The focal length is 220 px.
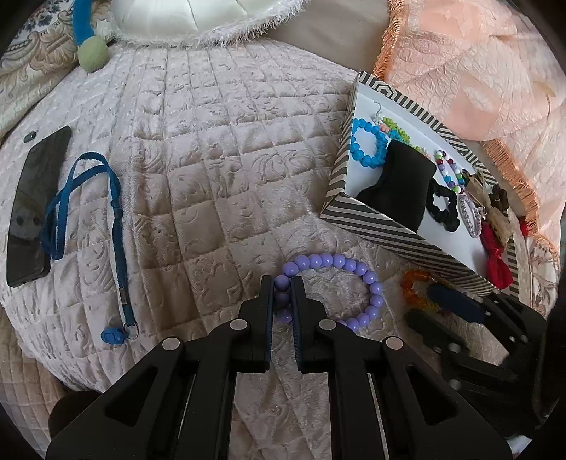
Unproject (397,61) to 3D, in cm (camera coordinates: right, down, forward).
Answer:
(21.2, -30.8, 25.8)

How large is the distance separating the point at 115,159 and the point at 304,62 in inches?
11.85

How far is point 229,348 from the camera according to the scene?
0.066m

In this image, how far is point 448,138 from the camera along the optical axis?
239mm

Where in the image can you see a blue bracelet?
[368, 141]

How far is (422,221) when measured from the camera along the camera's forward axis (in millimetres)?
182

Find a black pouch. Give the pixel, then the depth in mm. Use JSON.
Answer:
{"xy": [399, 180], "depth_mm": 150}

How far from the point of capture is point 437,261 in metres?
0.142

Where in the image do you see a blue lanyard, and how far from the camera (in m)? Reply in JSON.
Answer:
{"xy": [118, 240], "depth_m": 0.105}

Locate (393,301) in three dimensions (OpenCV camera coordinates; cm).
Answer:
(8.6, 5.3, 14.4)

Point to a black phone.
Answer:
(35,201)

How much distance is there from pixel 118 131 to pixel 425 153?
0.332m

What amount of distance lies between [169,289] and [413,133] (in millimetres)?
332

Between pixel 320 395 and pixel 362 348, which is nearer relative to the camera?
pixel 362 348

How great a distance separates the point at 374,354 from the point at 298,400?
0.073m

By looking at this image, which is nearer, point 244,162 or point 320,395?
point 320,395

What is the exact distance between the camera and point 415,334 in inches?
5.40

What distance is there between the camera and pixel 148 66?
188 mm

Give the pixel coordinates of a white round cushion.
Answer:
(198,17)

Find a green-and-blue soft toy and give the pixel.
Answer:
(90, 46)

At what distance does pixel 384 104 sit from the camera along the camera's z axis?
0.244m

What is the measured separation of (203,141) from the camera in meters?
0.160

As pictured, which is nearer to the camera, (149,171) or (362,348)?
(362,348)
